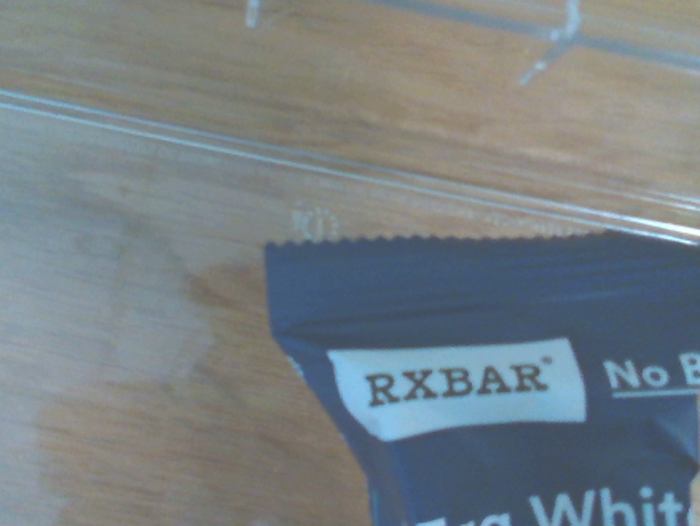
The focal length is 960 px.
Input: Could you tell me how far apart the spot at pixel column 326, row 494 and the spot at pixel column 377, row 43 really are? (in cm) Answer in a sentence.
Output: As the crow flies, the spot at pixel column 326, row 494 to the spot at pixel column 377, row 43 is 9.1 centimeters.
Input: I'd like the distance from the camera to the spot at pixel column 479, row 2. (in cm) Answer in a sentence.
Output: In camera coordinates, the spot at pixel column 479, row 2 has a depth of 19.7 centimeters.
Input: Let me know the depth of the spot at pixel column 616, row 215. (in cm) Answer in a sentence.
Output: The spot at pixel column 616, row 215 appears at a camera distance of 20.2 centimeters.
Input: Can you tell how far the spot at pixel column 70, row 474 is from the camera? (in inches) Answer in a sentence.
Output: In camera coordinates, the spot at pixel column 70, row 474 has a depth of 7.3 inches.
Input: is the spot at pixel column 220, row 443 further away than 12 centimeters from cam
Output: yes
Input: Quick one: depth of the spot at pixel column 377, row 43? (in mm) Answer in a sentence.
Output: Looking through the camera, the spot at pixel column 377, row 43 is about 194 millimeters away.
